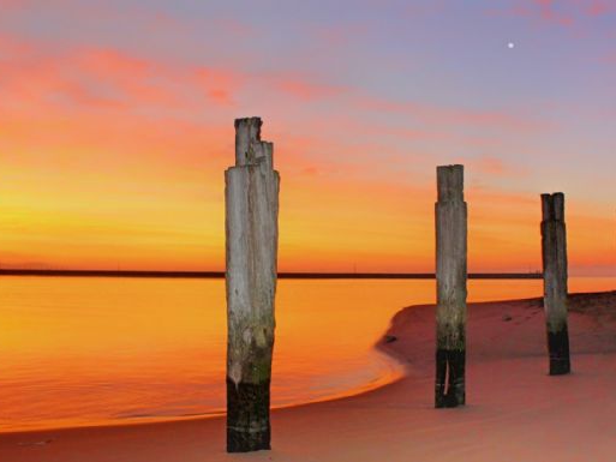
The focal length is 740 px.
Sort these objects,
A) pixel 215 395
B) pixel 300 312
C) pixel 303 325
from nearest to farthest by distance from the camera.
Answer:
pixel 215 395, pixel 303 325, pixel 300 312

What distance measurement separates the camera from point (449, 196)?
36.0 feet

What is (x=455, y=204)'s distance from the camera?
1095 centimetres

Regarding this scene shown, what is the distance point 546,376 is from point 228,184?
31.0 feet

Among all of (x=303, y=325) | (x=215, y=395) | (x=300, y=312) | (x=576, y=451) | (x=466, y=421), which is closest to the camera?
(x=576, y=451)

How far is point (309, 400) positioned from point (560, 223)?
21.1ft

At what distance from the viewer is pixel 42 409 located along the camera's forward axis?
15.5 m

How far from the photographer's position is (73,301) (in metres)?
66.6

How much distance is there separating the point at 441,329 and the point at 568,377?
4.55 metres

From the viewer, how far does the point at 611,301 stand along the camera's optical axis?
3008 cm

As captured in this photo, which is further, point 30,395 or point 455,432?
point 30,395

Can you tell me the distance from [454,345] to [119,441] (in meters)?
5.09

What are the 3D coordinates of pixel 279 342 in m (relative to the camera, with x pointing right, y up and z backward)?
(-1.15, -4.48, -29.60)

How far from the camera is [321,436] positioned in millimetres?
9821

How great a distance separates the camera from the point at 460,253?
10919mm

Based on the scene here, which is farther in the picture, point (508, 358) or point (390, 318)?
point (390, 318)

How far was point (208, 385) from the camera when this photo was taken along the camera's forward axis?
60.7ft

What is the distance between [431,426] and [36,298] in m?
70.5

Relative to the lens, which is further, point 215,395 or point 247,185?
point 215,395

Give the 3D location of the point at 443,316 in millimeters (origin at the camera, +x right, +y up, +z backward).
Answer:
(2084, -1310, -11247)

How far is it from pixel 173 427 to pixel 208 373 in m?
9.03

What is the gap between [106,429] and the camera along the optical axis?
1229 cm

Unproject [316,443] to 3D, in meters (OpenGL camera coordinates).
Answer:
(0.11, -2.67, -9.25)
